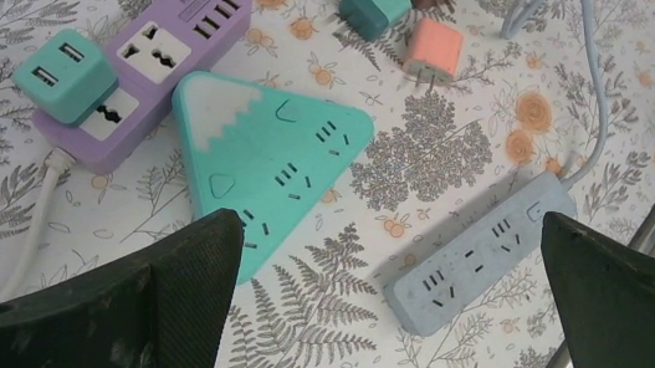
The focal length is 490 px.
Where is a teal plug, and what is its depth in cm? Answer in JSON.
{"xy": [65, 73], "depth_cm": 25.2}
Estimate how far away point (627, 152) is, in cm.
47.9
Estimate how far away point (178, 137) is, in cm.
33.7
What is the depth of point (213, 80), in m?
0.31
